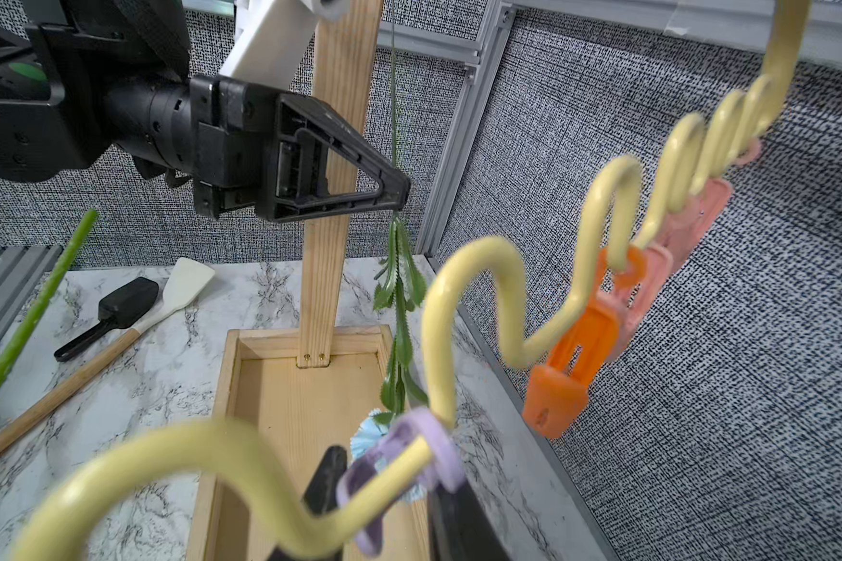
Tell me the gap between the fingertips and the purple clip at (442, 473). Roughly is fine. 31 millimeters away.
